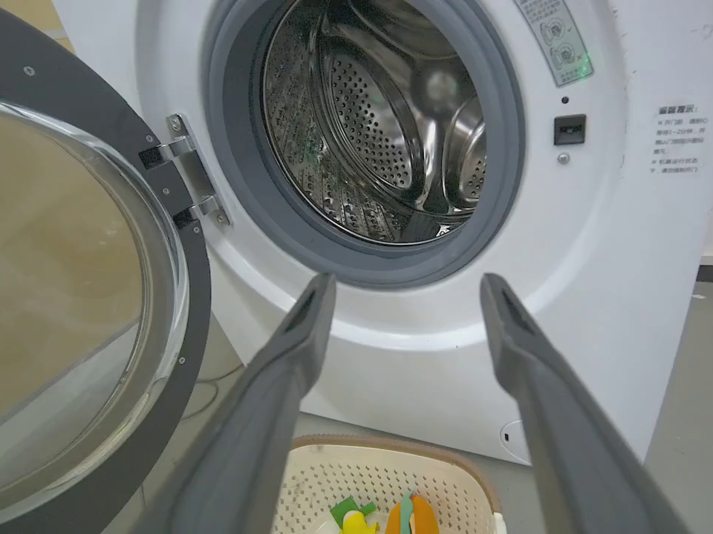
The estimated depth of the spot at (608,278) from the camera is 28.6 cm.
The depth of the spot at (349,366) is 52.8 cm.
From where the picture was taken, the spot at (363,267) is about 45.7 cm away.
From the look of it, the basket at (343,482) is 49.8 cm from the camera.
The distance from the camera to the spot at (259,231) is 48.6 cm.
